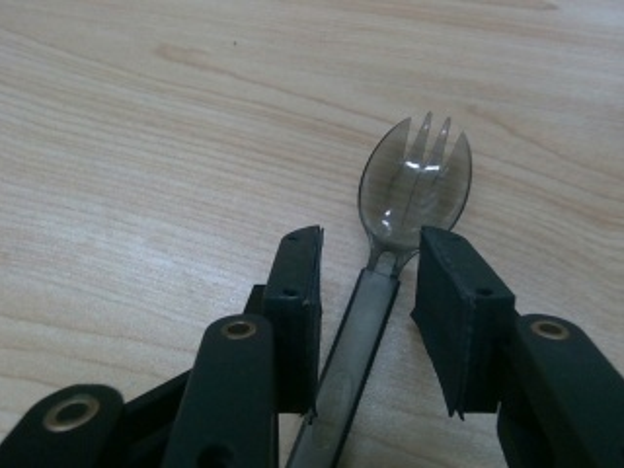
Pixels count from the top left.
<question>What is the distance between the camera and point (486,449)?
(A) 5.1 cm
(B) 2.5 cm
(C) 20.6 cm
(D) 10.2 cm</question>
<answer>D</answer>
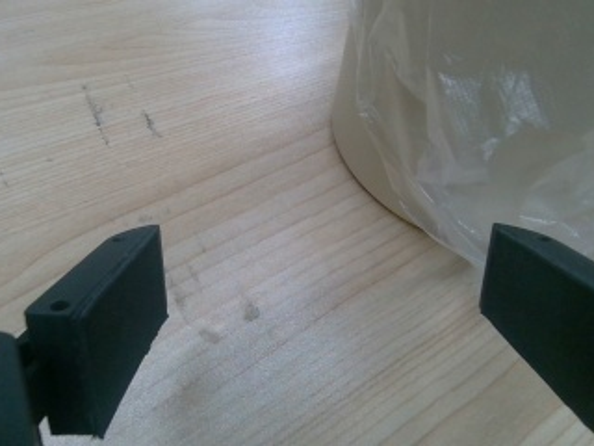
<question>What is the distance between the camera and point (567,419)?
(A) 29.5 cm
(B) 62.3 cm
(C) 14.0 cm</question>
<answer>C</answer>
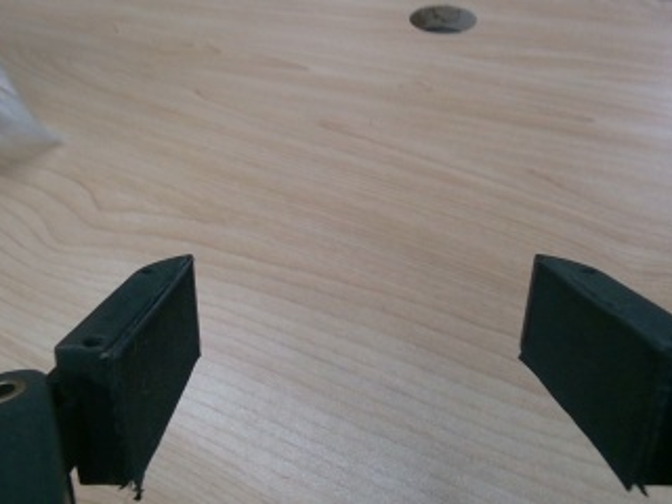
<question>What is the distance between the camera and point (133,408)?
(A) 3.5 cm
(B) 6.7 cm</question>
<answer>B</answer>
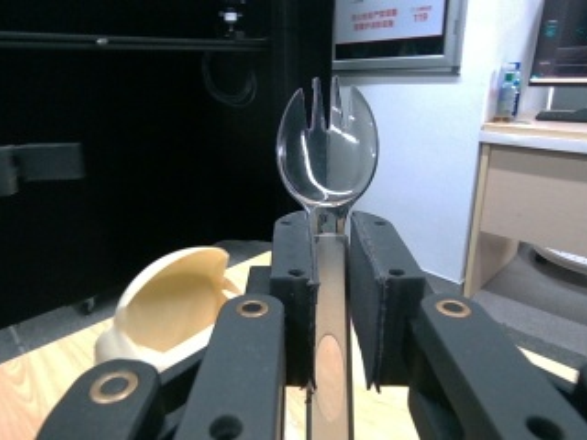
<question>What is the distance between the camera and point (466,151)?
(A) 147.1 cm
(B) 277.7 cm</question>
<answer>A</answer>
